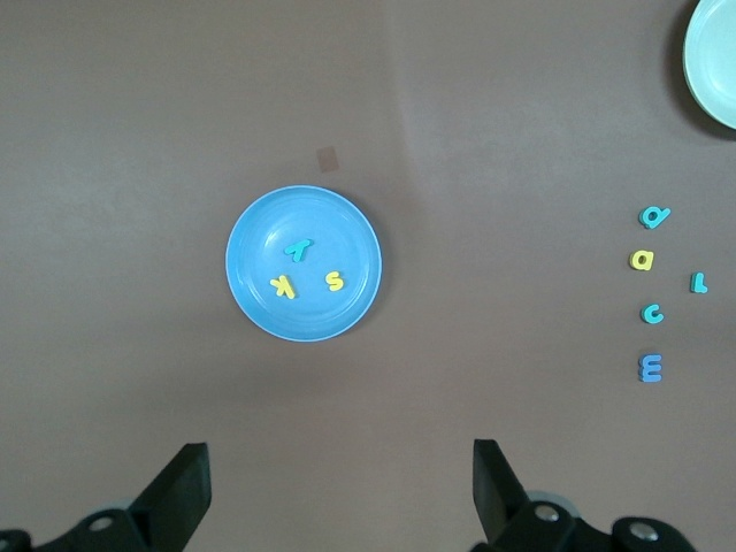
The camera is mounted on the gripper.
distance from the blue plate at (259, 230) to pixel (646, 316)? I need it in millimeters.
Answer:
512 mm
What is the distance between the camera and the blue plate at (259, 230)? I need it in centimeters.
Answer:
57.2 cm
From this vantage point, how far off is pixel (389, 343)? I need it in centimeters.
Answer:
59.6 cm
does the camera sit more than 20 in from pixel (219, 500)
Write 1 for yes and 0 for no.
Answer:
1
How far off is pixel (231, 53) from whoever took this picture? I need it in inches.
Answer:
21.8 in
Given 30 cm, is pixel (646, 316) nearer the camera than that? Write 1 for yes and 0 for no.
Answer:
0
